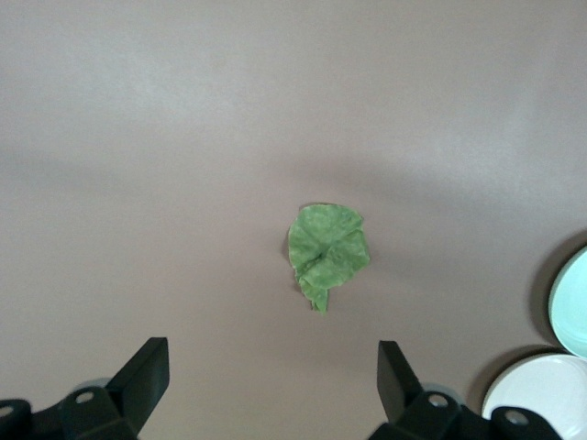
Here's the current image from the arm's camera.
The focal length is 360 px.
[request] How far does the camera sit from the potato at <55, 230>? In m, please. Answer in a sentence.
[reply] I'd need a view that shows the potato, and this one doesn't.
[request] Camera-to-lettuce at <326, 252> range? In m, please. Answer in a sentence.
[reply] The lettuce at <326, 252> sits about 0.466 meters away.
